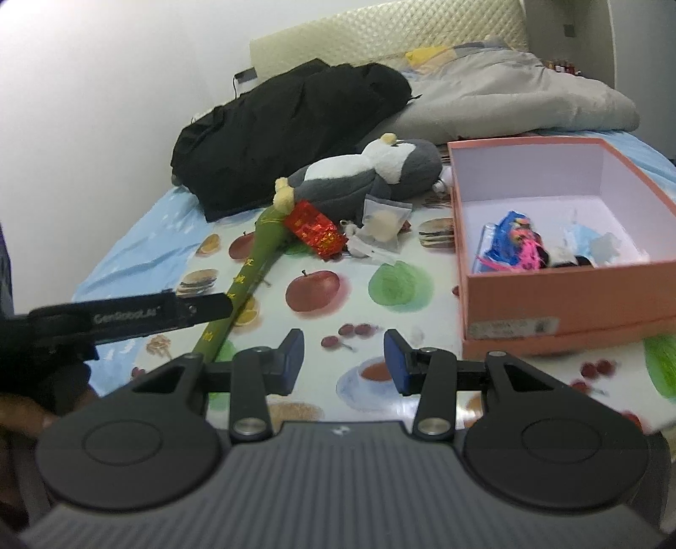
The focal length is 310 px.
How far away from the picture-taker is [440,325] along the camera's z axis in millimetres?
353

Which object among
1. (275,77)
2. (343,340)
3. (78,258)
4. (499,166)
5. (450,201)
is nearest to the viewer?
(343,340)

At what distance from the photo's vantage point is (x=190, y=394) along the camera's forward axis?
6.7 cm

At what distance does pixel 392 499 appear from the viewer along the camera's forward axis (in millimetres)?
38

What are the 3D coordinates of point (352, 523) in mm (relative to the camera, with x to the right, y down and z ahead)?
(1, 38, 33)

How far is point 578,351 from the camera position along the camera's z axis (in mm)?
262

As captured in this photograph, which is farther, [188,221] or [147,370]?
[188,221]

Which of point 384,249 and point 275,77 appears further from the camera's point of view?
point 275,77

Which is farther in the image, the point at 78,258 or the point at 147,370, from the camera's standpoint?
the point at 78,258

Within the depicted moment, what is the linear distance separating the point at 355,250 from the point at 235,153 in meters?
0.425

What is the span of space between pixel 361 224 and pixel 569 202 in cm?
39.2

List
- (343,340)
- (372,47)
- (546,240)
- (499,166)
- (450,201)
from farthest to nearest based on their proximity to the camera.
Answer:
1. (372,47)
2. (450,201)
3. (499,166)
4. (546,240)
5. (343,340)

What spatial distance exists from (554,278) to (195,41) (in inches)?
101.50

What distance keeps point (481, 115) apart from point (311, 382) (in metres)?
0.692

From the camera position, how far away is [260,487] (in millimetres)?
40

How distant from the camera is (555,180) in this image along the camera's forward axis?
0.464 meters

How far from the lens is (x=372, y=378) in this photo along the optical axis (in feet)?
1.051

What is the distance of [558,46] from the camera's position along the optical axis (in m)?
1.313

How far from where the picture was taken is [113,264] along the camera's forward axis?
73.3 centimetres

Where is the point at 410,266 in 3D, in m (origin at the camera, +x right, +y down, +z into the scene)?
(0.096, 0.008, 0.450)

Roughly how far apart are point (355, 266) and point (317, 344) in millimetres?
149

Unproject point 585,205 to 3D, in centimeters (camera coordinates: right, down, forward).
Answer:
(43.7, -10.1, 43.9)

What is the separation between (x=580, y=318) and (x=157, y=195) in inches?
75.31
